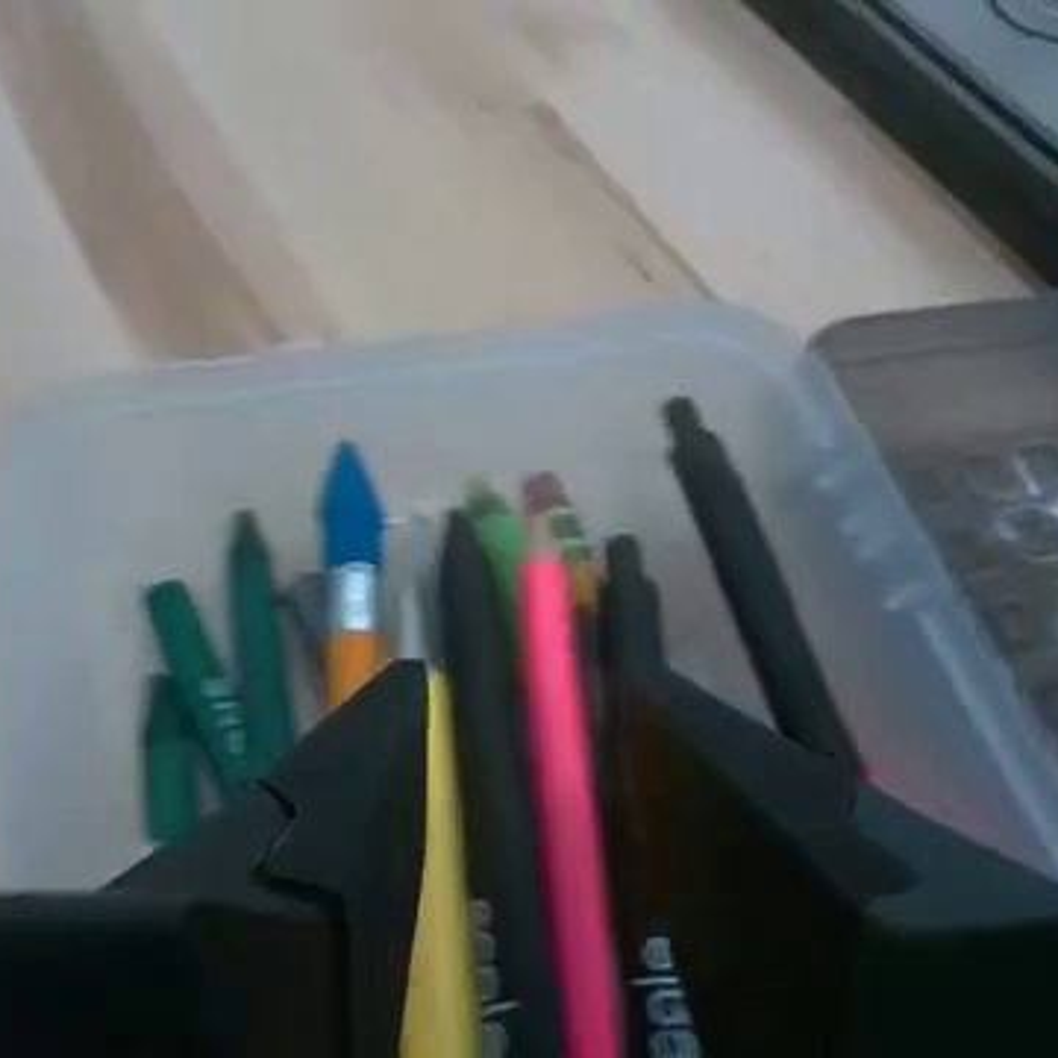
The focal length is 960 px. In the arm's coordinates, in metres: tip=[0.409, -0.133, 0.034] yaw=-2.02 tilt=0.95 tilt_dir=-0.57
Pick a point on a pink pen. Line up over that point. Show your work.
Pink pen: pixel (545, 733)
Spot straight below the gripper: (489, 763)
Offset right in the image ≈ 0.007 m
Offset up in the image ≈ 0.004 m
Image right, in the arm's axes = (cos(yaw), sin(yaw)) = (cos(-2.02), sin(-2.02)) = (-0.434, -0.901)
Image up, in the arm's axes = (-sin(yaw), cos(yaw)) = (0.901, -0.434)
Move = offset right · image right + offset up · image up = 0.007 · (-0.434, -0.901) + 0.004 · (0.901, -0.434) = (0.001, -0.008) m
Target = tip + move = (0.409, -0.133) + (0.001, -0.008) = (0.410, -0.141) m
Distance to move = √(0.001² + (-0.008)²) = 0.008 m
Lined up before moving (within 0.02 m)? 0.008 < 0.02, so yes
